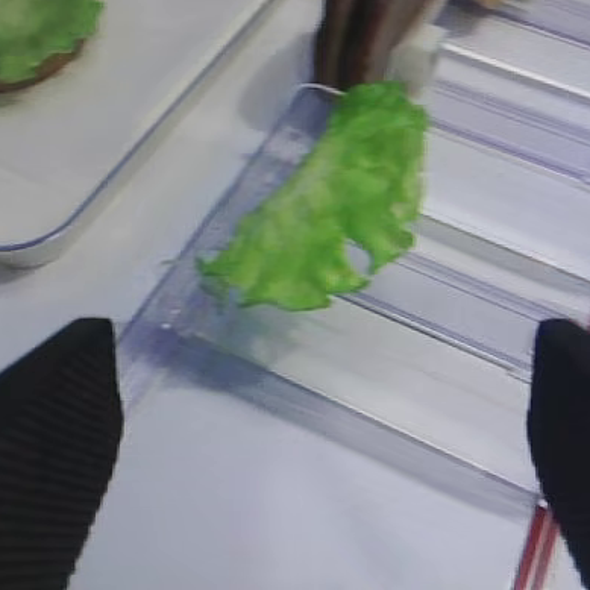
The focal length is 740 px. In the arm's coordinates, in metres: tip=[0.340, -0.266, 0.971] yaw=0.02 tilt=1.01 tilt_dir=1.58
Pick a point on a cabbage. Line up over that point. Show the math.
Cabbage: at (326, 202)
Where the gripper would land: (313, 566)
Gap right in the picture ≈ 0.003 m
Gap up in the picture ≈ 0.110 m
Picture right, in the arm's axes = (cos(yaw), sin(yaw)) = (cos(0.02), sin(0.02)) = (1.000, 0.020)
Picture up, in the arm's axes = (-sin(yaw), cos(yaw)) = (-0.020, 1.000)
Move = gap right * picture right + gap up * picture up = 0.003 * (1.000, 0.020) + 0.110 * (-0.020, 1.000) = (0.001, 0.110) m
Target = tip + move = (0.340, -0.266) + (0.001, 0.110) = (0.341, -0.156) m
Distance to move = sqrt(0.001^2 + 0.110^2) = 0.110 m
Lined up before moving (within 0.02 m)? 0.110 >= 0.02, so no
